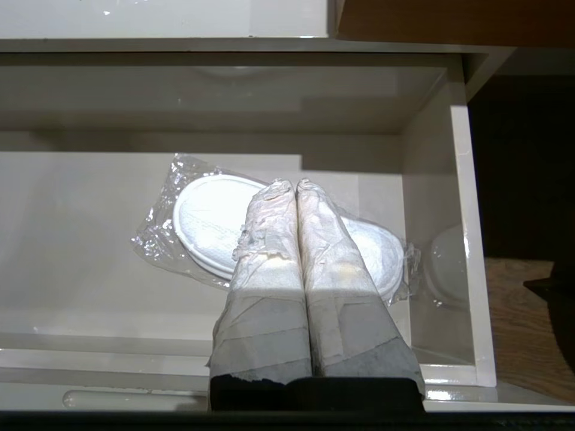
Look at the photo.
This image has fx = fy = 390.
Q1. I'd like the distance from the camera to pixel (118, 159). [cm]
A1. 50.8 cm

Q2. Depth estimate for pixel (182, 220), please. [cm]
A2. 45.9 cm

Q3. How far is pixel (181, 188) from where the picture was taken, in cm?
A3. 49.0 cm

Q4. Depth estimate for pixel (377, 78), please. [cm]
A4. 38.3 cm

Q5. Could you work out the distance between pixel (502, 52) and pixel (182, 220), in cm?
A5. 36.2 cm

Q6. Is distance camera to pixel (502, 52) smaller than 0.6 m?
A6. Yes

